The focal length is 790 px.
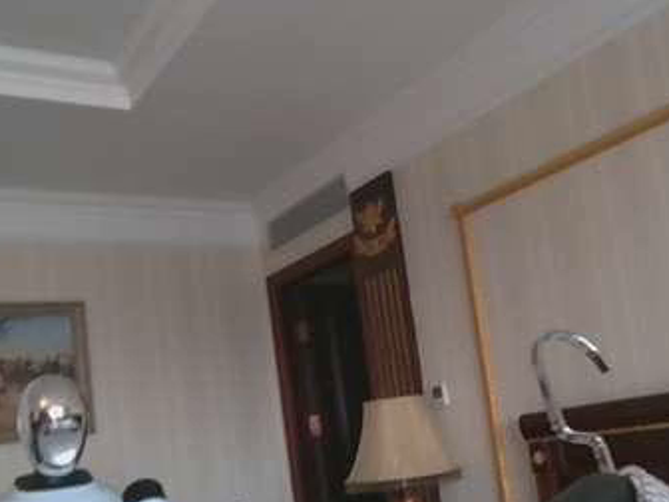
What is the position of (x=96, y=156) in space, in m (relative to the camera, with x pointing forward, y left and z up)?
(3.431, 0.996, 0.388)

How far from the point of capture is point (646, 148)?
2.294 meters

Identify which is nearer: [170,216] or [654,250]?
[654,250]

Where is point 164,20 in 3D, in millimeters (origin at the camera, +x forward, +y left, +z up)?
(2620, 535, 721)

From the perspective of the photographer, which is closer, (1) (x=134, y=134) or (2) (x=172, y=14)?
(2) (x=172, y=14)

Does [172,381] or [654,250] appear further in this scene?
[172,381]

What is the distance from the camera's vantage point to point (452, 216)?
2976 mm

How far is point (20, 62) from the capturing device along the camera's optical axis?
9.157 feet

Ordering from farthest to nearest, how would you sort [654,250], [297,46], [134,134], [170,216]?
1. [170,216]
2. [134,134]
3. [297,46]
4. [654,250]

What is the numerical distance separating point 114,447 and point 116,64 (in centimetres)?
171.1

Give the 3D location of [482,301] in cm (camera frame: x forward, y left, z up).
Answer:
(284.1, -54.4, -18.8)

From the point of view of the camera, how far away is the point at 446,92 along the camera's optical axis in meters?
3.017

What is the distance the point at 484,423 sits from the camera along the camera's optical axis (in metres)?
2.807

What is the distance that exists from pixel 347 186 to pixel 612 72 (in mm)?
1448

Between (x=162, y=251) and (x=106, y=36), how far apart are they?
4.715 feet

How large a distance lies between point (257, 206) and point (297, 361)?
866 millimetres

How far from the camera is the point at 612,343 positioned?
2361mm

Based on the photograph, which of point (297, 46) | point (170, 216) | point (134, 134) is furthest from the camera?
point (170, 216)

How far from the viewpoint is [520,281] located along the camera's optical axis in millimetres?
2692

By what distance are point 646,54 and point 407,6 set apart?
757 millimetres

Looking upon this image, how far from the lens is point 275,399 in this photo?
13.423 feet

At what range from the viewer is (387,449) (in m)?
2.744

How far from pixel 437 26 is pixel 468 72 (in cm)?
26.6
